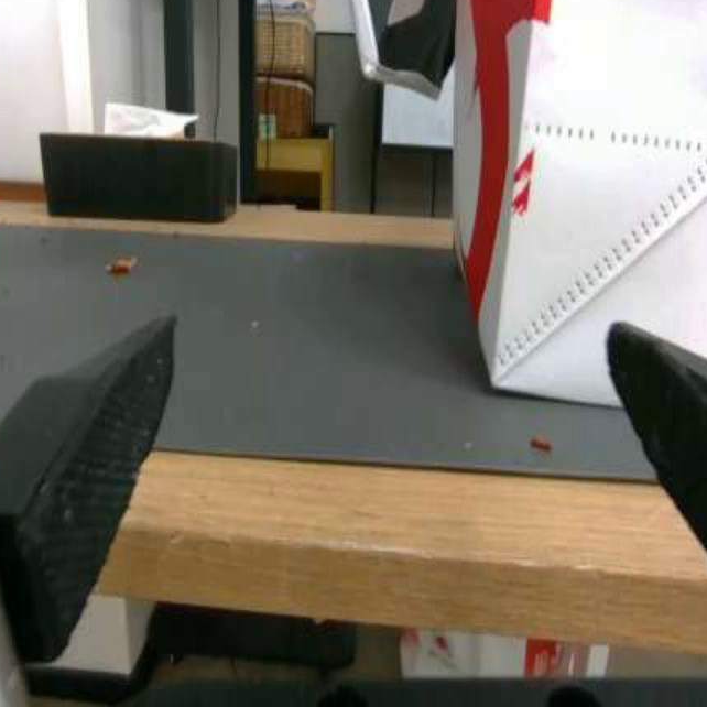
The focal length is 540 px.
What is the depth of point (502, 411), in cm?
27.1
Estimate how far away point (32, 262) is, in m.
0.480
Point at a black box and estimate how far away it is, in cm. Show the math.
Pixel: (98, 174)
Edges: (43, 173), (236, 182)
Size in pixels = sqrt((236 - 43)**2 + (182 - 173)**2) = 193 px
True size ~ 24.6 cm
Distance from the camera = focal length * true size / size in pixels = 540 * 24.6 / 193 = 68.8 cm
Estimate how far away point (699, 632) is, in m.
0.185
